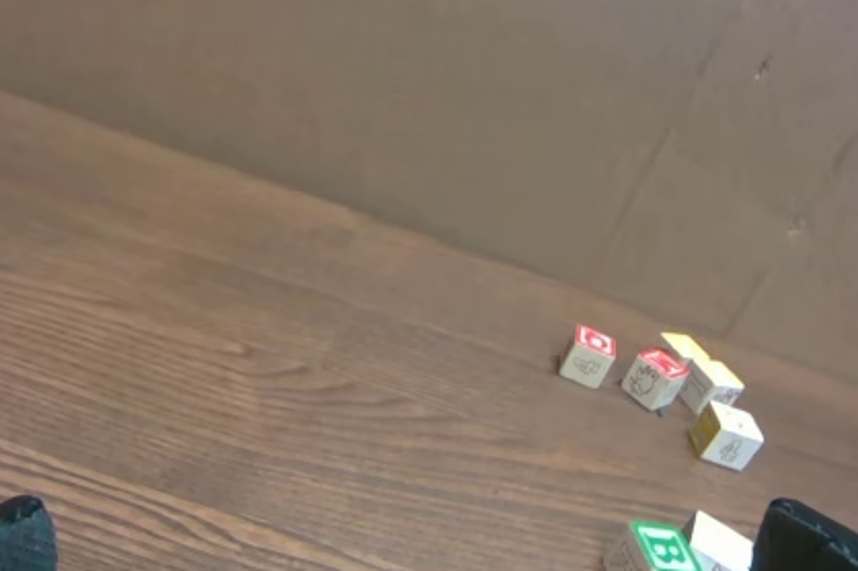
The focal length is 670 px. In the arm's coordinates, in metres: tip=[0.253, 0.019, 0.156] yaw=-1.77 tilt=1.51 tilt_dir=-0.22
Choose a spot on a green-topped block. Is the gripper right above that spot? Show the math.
Green-topped block: pixel (659, 559)
Spot straight below the gripper: below the image
Gap right in the image ≈ 0.176 m
Gap up in the image ≈ 0.143 m
Image right, in the arm's axes = (cos(yaw), sin(yaw)) = (cos(-1.77), sin(-1.77)) = (-0.198, -0.980)
Image up, in the arm's axes = (-sin(yaw), cos(yaw)) = (0.980, -0.198)
Move = gap right · image right + gap up · image up = 0.176 · (-0.198, -0.980) + 0.143 · (0.980, -0.198) = (0.105, -0.201) m
New position = tip + move = (0.253, 0.019) + (0.105, -0.201) = (0.358, -0.182) m
Distance to move = √(0.105² + (-0.201)²) = 0.227 m
Lined up (within 0.02 m)? 0.227 ≥ 0.02, so no
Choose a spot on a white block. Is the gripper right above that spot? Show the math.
White block: pixel (719, 557)
Spot straight below the gripper: below the image
Gap right in the image ≈ 0.213 m
Gap up in the image ≈ 0.153 m
Image right, in the arm's axes = (cos(yaw), sin(yaw)) = (cos(-1.77), sin(-1.77)) = (-0.198, -0.980)
Image up, in the arm's axes = (-sin(yaw), cos(yaw)) = (0.980, -0.198)
Move = gap right · image right + gap up · image up = 0.213 · (-0.198, -0.980) + 0.153 · (0.980, -0.198) = (0.108, -0.239) m
New position = tip + move = (0.253, 0.019) + (0.108, -0.239) = (0.361, -0.220) m
Distance to move = √(0.108² + (-0.239)²) = 0.262 m
Lined up (within 0.02 m)? 0.262 ≥ 0.02, so no
